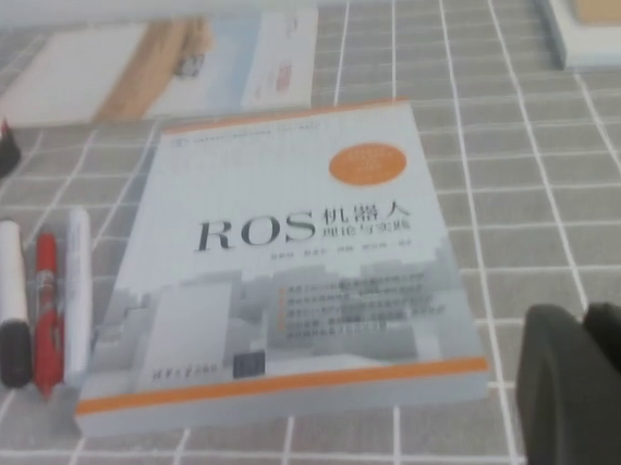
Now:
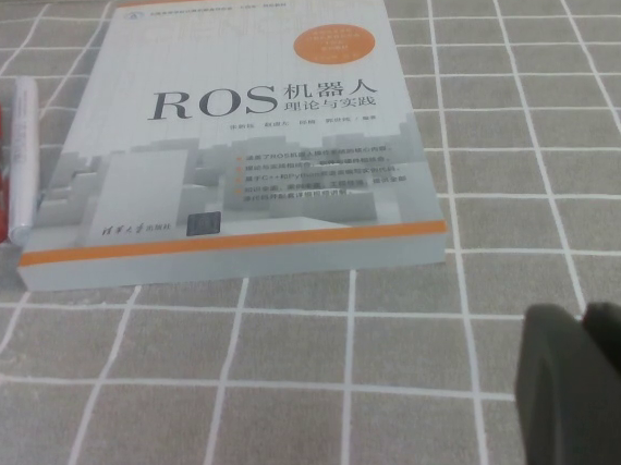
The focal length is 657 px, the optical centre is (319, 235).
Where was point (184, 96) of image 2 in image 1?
[227, 225]
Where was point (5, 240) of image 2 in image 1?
[61, 381]
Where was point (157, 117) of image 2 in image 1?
[202, 248]
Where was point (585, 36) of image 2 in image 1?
[615, 143]
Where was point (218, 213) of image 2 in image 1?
[262, 352]
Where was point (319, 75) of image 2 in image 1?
[355, 198]
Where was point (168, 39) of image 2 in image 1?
[210, 165]
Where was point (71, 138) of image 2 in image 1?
[122, 273]
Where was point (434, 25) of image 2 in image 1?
[463, 137]
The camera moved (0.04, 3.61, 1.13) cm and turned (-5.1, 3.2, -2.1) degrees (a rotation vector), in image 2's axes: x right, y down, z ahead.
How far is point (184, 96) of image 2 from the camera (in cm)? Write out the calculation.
Match in image 1: (227, 225)
Lens distortion: small
Corrected for the turn = (227, 225) rotated by (5.1, -3.2, 2.1) degrees = (190, 162)
Parallax in y = 162 - 96 = 66 px
Pixels from centre = 162 - 235 = -73 px
Depth = (focal length * move down - pixels from centre * move ahead) / parallax = (657 * 3.61 - (-73) * 1.13) / 66 = (2371.77 - (-82.49)) / 66 = 2454.26 / 66 = 37.2 cm
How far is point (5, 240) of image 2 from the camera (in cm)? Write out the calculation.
Match in image 1: (61, 381)
Lens distortion: small
Corrected for the turn = (61, 381) rotated by (5.1, -3.2, 2.1) degrees = (18, 313)
Parallax in y = 313 - 240 = 73 px
Pixels from centre = 313 - 235 = 78 px
Depth = (focal length * move down - pixels from centre * move ahead) / parallax = (657 * 3.61 - 78 * 1.13) / 73 = (2371.77 - 88.14) / 73 = 2283.63 / 73 = 31.3 cm
